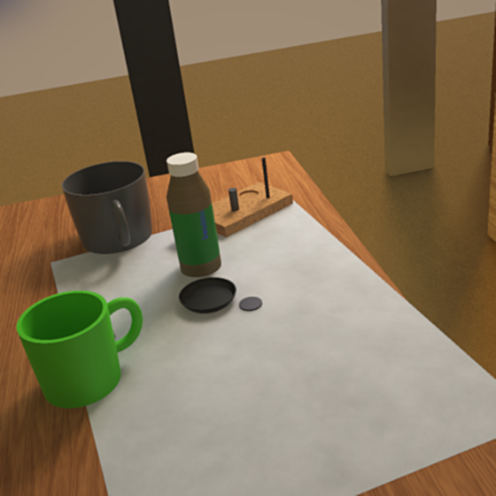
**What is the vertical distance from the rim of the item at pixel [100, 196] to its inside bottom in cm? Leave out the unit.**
7.4

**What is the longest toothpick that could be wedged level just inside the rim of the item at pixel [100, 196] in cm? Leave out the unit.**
9.4

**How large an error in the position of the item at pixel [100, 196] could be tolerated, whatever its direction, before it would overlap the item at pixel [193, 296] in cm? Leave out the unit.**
10.3

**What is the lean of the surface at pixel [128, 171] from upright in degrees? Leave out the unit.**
1

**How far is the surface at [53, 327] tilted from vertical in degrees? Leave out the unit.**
3

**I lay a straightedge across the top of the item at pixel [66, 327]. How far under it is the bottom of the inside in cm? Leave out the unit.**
6.7

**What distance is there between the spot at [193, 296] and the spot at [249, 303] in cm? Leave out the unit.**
6.1

